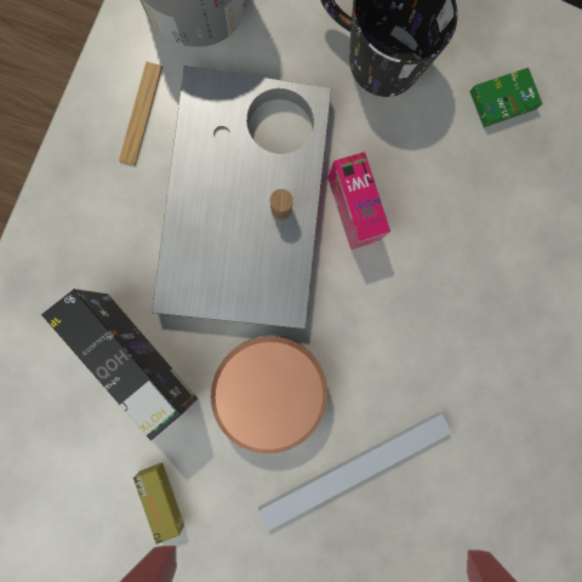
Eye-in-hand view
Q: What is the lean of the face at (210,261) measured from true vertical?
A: 90 deg
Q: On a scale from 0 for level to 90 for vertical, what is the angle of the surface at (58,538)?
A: 0 deg
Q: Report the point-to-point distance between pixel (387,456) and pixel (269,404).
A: 106 mm
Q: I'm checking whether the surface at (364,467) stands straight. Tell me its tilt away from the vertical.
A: 90 deg
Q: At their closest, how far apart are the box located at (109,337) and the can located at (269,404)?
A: 14 mm
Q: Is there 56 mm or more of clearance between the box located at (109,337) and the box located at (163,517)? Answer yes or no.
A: no
